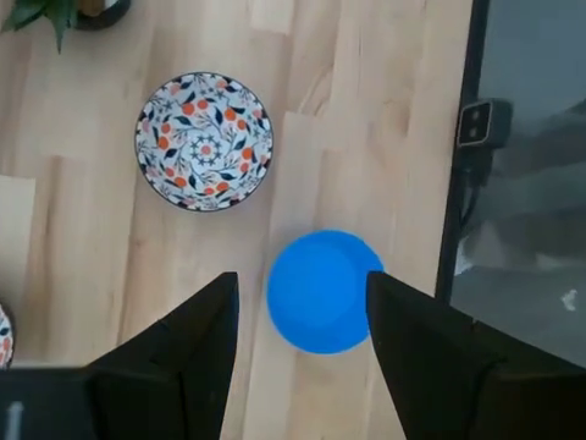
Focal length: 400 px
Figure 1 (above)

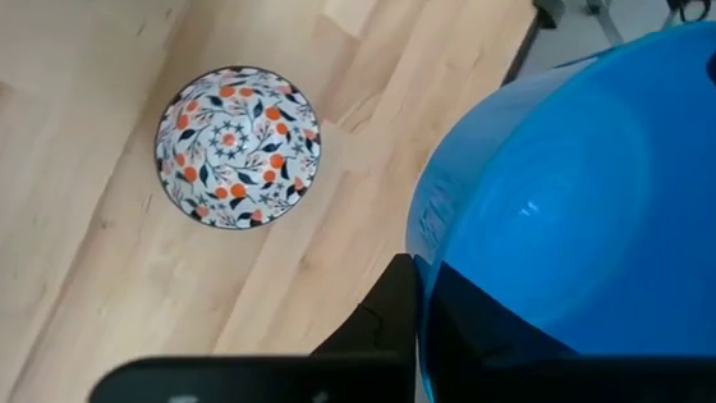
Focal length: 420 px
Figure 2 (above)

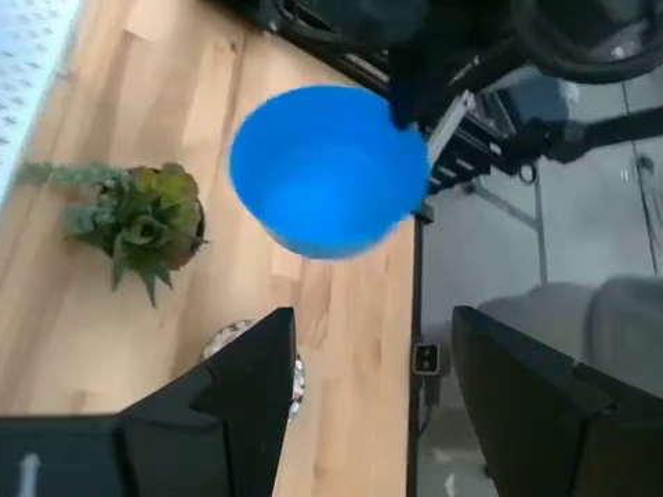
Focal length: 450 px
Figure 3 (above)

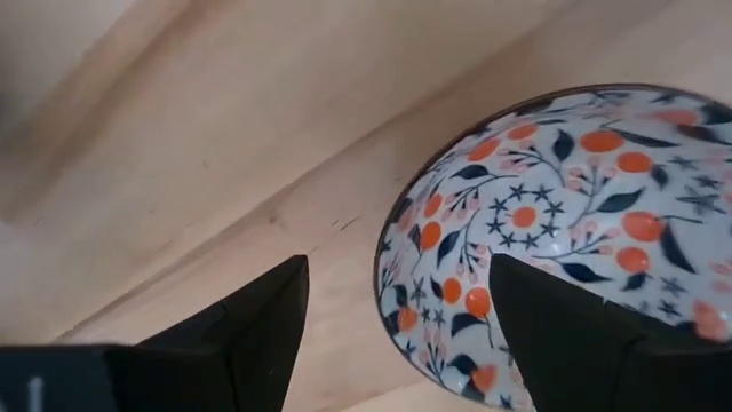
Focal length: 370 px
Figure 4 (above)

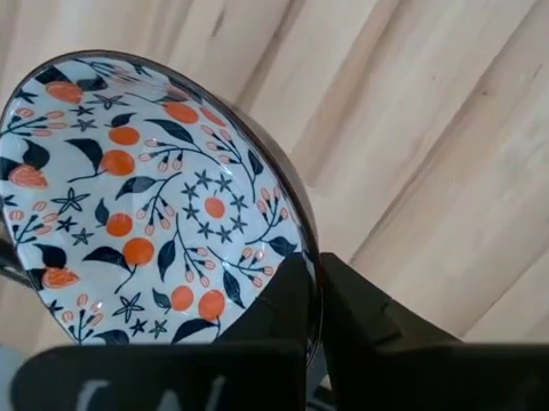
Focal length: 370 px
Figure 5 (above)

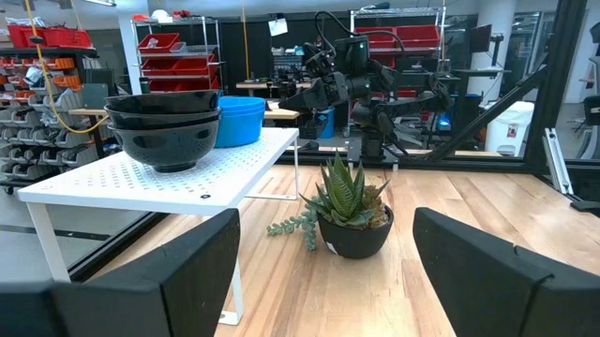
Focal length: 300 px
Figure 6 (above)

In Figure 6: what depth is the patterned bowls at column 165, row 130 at 0.290 meters
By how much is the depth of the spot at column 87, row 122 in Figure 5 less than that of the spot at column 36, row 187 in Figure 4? 0.048 meters
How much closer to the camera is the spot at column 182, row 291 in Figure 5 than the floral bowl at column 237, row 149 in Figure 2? 0.197 meters
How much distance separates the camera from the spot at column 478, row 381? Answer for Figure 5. 0.035 meters
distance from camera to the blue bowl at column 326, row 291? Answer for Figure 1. 0.422 meters
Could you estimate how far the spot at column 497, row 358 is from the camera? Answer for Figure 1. 0.063 meters
